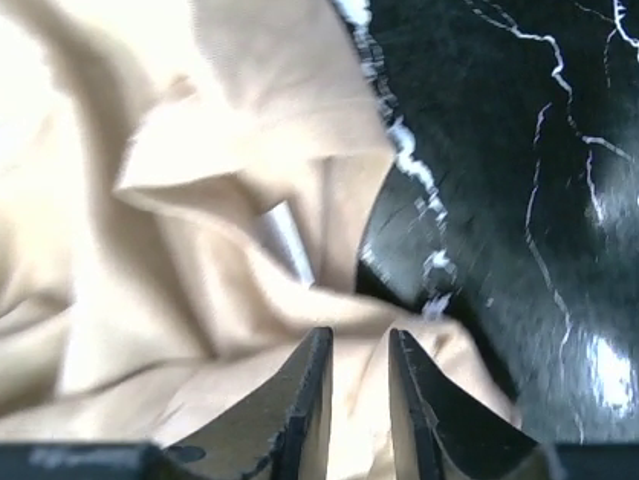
The camera is separated from pixel (548, 216) by 19.7 centimeters.
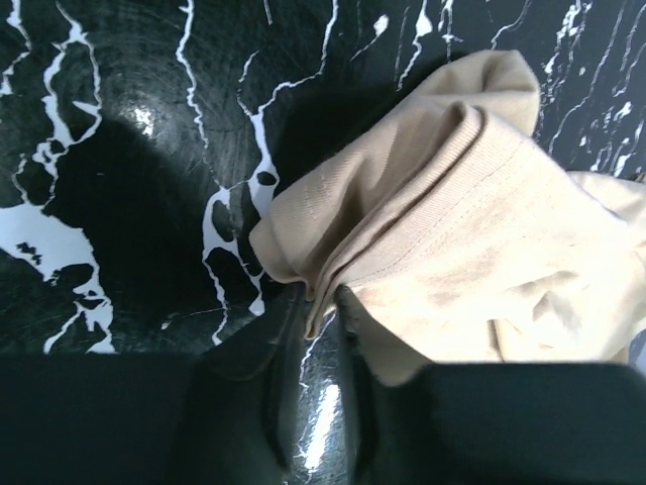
The camera is separated from pixel (432, 41) by 14.8 centimeters.
